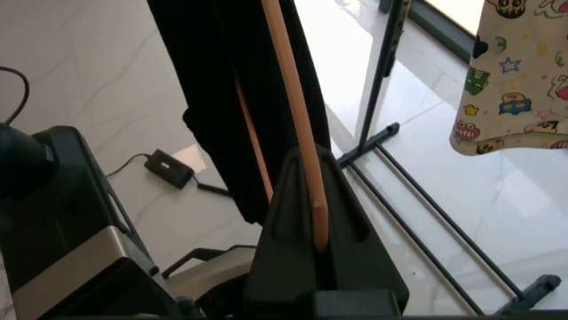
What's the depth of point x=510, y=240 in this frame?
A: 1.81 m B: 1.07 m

B

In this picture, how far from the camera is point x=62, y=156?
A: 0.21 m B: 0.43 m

B

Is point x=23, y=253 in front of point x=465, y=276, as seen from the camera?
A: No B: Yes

B

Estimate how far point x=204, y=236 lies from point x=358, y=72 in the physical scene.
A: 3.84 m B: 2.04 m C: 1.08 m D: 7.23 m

C

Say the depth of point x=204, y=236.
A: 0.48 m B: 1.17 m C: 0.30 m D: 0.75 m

B

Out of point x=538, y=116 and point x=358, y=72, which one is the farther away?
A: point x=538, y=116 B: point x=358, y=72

B

